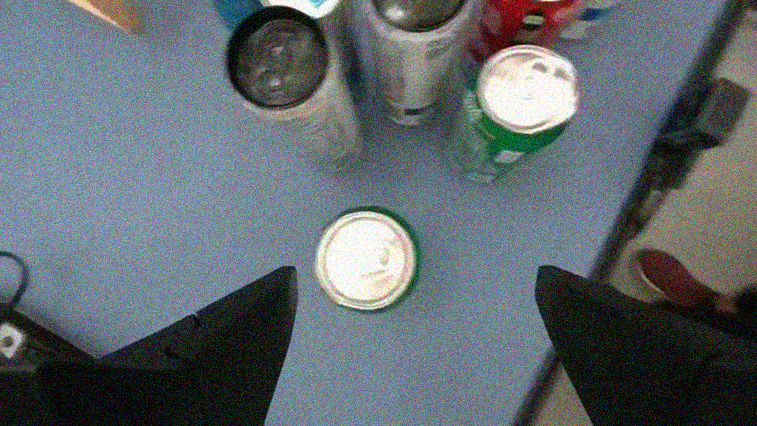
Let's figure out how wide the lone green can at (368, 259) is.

I'd put it at 0.058 m.

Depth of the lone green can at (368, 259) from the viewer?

0.215 m.

